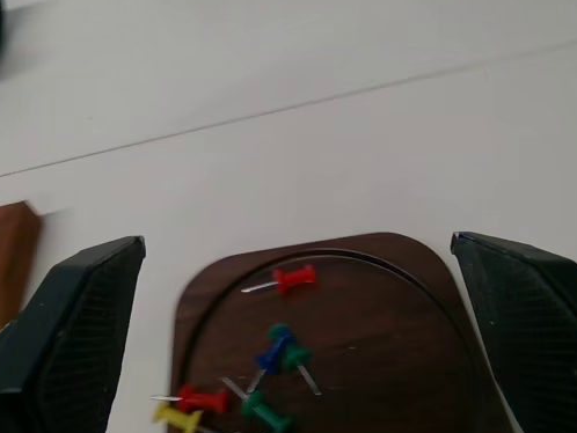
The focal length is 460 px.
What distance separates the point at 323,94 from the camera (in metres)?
0.248

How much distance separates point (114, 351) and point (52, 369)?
21 mm

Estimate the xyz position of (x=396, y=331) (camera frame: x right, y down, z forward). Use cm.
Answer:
(3.4, 3.6, 14.7)

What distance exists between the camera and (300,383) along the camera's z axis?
14.2 centimetres

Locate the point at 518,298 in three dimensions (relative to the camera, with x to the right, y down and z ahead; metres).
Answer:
(0.039, 0.014, 0.081)

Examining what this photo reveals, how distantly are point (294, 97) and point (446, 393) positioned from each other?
17.0 cm

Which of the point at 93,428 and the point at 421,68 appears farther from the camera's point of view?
the point at 421,68

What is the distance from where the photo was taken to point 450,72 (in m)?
0.245

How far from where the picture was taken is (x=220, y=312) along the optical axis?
0.527ft

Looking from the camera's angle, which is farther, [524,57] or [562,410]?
[524,57]

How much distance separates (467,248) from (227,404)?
87 mm

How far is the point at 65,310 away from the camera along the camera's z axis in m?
0.063

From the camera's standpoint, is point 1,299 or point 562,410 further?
point 1,299

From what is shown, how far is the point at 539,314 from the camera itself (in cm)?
7.5

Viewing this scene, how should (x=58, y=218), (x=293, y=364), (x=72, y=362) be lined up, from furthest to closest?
(x=58, y=218) > (x=293, y=364) > (x=72, y=362)

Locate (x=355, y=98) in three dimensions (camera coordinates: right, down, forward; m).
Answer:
(0.035, -0.062, 0.242)

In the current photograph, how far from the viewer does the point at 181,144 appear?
0.778 feet

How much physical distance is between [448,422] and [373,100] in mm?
162

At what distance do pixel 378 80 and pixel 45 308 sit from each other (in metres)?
0.222

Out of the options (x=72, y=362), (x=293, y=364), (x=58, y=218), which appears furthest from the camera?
(x=58, y=218)

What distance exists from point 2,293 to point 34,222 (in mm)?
42

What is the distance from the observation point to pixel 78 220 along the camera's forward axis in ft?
0.683

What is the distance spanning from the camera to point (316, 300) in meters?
0.158
